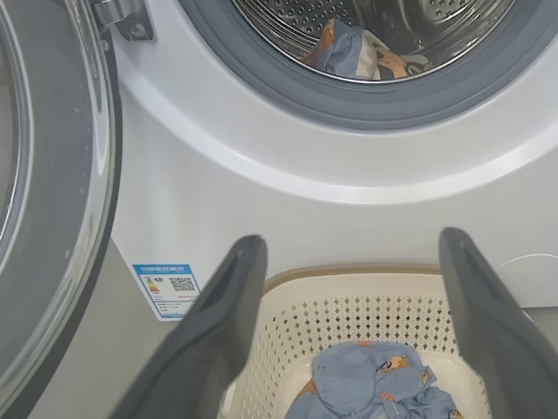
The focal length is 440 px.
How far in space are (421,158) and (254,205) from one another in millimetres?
166

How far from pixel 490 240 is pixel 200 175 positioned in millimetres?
300

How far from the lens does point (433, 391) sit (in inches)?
18.37

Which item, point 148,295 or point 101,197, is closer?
point 101,197

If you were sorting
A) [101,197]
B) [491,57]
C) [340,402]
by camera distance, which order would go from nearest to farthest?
[101,197] < [491,57] < [340,402]

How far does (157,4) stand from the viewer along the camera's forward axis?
330mm

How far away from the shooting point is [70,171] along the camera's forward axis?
9.24 inches

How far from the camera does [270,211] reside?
44.1cm

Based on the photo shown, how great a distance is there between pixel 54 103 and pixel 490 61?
0.302 meters

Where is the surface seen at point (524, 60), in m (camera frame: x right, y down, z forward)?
(0.198, -0.121, 0.320)

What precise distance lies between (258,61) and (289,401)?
353 millimetres

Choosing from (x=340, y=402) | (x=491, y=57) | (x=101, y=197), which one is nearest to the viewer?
(x=101, y=197)

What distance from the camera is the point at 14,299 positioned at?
236 mm

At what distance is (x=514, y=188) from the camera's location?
390 millimetres

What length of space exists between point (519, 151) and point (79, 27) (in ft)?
1.145

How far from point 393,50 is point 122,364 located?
1.583ft

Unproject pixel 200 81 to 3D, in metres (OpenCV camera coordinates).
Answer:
(-0.064, -0.105, 0.371)

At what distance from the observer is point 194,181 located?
0.422 m

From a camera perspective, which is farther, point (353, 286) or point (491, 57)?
point (353, 286)

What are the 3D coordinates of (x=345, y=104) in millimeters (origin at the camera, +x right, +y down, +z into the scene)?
(57, -91, 374)

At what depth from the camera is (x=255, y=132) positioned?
1.304ft

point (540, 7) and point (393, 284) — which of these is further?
point (393, 284)

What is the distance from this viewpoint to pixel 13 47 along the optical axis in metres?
0.222
